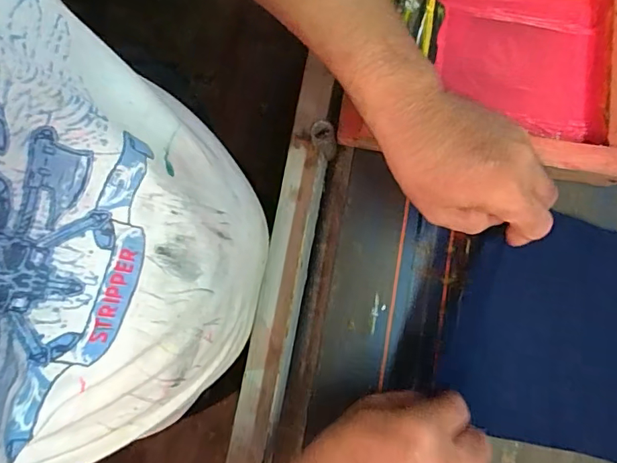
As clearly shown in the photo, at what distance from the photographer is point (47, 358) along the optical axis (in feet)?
0.912

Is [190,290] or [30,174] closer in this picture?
[30,174]

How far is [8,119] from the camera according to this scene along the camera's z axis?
0.223 metres

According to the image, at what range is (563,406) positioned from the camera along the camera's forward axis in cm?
42.7

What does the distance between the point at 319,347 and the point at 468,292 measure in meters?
0.150

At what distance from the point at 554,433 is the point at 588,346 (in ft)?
0.269

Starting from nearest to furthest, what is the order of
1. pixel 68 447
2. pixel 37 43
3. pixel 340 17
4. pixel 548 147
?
1. pixel 37 43
2. pixel 340 17
3. pixel 68 447
4. pixel 548 147

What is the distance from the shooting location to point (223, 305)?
14.60 inches

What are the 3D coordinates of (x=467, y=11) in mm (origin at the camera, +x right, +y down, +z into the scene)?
(166, -228, 472)

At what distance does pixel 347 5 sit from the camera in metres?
0.291

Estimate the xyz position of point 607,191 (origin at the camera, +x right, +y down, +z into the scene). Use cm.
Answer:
(28.5, -3.8, 43.9)

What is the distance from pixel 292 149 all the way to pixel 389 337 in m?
0.202

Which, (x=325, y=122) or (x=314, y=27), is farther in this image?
(x=325, y=122)

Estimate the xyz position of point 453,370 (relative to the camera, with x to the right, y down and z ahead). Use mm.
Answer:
(130, 123, 433)

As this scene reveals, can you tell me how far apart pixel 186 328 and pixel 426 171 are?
195 millimetres

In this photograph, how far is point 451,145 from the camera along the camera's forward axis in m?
0.314

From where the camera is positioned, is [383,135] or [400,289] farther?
[400,289]

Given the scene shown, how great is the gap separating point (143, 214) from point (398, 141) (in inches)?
6.76

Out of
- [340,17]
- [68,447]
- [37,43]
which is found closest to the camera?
[37,43]

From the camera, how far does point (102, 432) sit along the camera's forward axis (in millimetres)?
330

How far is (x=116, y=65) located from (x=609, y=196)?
0.433 metres

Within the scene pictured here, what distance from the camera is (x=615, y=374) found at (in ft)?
1.404

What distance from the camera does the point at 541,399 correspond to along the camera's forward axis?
42.9cm
